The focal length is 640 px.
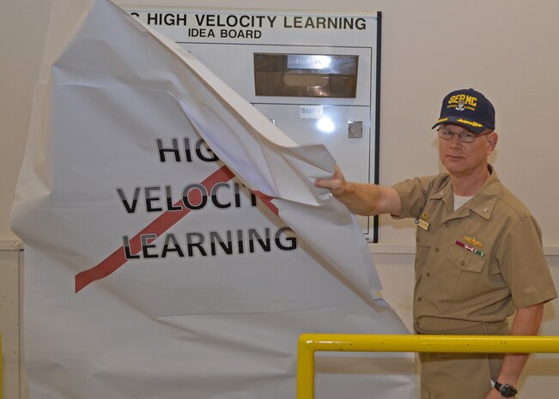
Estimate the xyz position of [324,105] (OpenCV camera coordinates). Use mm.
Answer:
(220, -461, 3168)

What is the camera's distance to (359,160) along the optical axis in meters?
3.19

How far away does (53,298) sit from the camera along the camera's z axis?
1884mm

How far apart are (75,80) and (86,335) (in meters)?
0.74

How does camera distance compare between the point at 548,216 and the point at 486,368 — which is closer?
the point at 486,368

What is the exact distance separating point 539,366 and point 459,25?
5.77 feet

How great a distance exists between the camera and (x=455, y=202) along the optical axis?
2121 mm

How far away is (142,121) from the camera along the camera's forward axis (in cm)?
184

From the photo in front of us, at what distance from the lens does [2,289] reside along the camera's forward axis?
321 centimetres

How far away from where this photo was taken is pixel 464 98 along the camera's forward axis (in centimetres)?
206

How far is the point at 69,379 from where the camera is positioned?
6.25ft

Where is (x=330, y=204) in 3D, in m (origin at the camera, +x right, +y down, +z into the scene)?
(0.14, 0.01, 1.83)

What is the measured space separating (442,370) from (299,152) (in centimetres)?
92

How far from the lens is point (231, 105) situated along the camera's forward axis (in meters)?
1.74

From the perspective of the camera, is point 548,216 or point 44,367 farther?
point 548,216

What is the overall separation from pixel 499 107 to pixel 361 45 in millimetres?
758

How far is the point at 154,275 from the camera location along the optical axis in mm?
1899

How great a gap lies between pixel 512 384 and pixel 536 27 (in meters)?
1.96

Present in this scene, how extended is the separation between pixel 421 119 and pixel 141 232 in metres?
1.80

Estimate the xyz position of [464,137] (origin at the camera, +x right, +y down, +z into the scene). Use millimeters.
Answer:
(588, -197, 2049)

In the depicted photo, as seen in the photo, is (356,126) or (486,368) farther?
(356,126)
